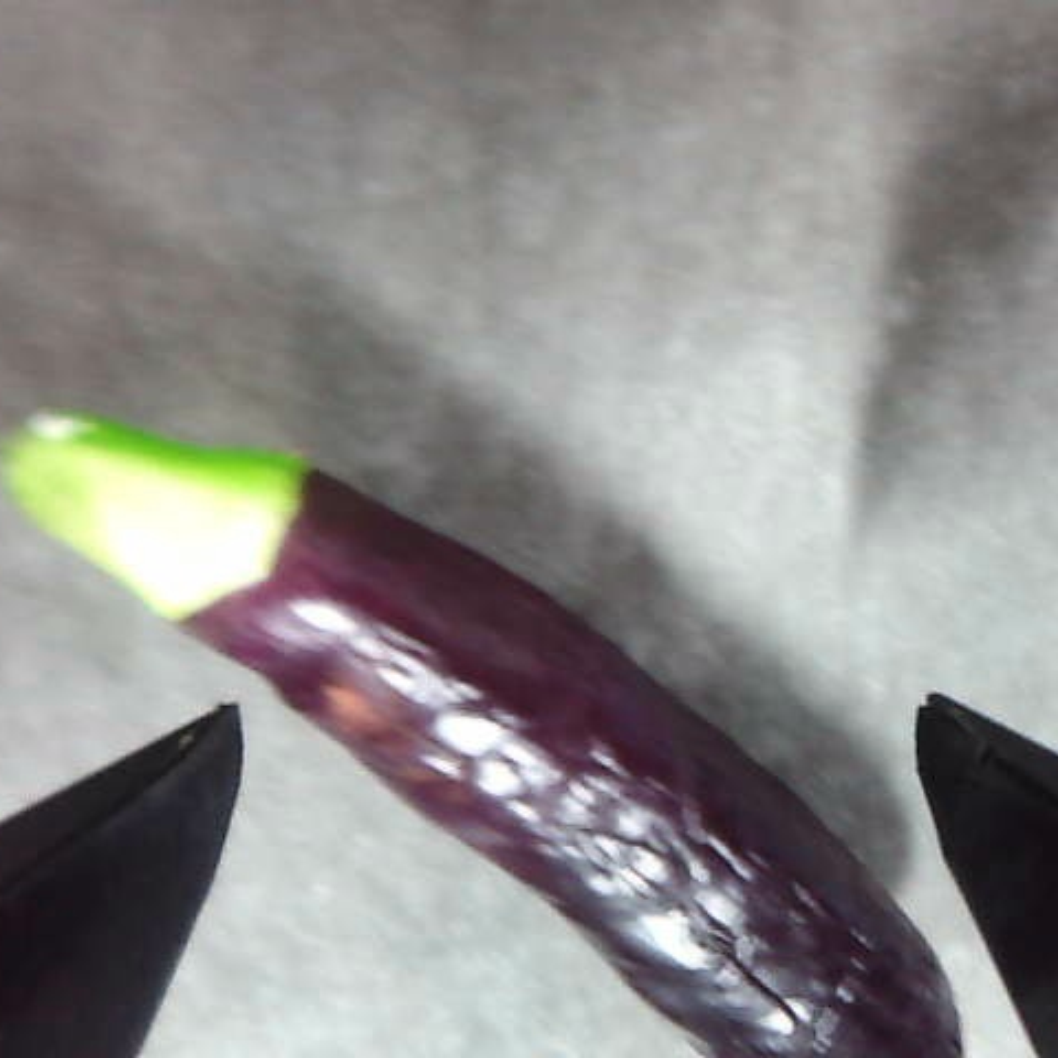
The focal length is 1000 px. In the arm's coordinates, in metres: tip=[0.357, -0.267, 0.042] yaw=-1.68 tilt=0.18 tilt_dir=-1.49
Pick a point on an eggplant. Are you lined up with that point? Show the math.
Eggplant: at (567, 796)
Where the gripper would land: (580, 726)
Offset right in the picture ≈ -0.002 m
Offset up in the picture ≈ -0.009 m
Picture right, in the arm's axes = (cos(yaw), sin(yaw)) = (cos(-1.68), sin(-1.68)) = (-0.109, -0.994)
Picture up, in the arm's axes = (-sin(yaw), cos(yaw)) = (0.994, -0.109)
Move = offset right × picture right + offset up × picture up = -0.002 × (-0.109, -0.994) + (-0.009) × (0.994, -0.109) = (-0.009, 0.003) m
Goal = tip + move = (0.357, -0.267) + (-0.009, 0.003) = (0.348, -0.264) m
Length of the move = √((-0.009)² + 0.003²) = 0.009 m
Lined up (within 0.02 m)? 0.009 < 0.02, so yes
